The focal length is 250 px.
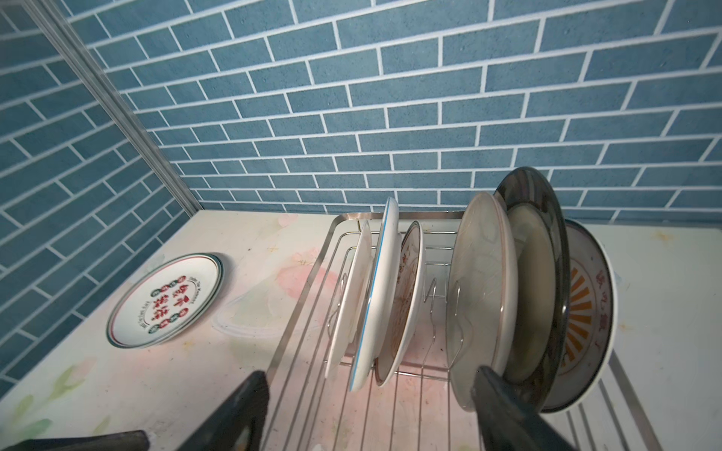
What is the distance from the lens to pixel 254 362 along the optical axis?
392 millimetres

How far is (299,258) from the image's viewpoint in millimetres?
533

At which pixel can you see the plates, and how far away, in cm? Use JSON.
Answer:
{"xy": [381, 288], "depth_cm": 20.7}

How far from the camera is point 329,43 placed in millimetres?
404

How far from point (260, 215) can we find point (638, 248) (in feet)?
2.523

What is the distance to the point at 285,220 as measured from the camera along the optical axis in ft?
2.085

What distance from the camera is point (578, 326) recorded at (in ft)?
0.692

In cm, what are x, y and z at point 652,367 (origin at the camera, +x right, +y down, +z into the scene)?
(33.7, 14.3, 29.7)

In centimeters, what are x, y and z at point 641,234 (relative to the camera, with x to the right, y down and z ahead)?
(45.9, -0.4, 42.4)

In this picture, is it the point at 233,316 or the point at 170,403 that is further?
the point at 233,316

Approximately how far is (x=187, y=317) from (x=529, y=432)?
1.746 ft

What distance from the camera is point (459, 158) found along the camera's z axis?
0.473 m

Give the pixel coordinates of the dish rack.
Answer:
(422, 214)

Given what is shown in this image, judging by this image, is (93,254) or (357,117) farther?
(93,254)

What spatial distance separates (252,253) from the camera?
0.571 meters

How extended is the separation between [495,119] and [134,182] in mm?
836

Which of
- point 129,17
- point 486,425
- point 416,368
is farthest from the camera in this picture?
point 129,17

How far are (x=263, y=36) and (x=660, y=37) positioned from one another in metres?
0.549

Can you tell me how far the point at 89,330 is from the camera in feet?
1.657
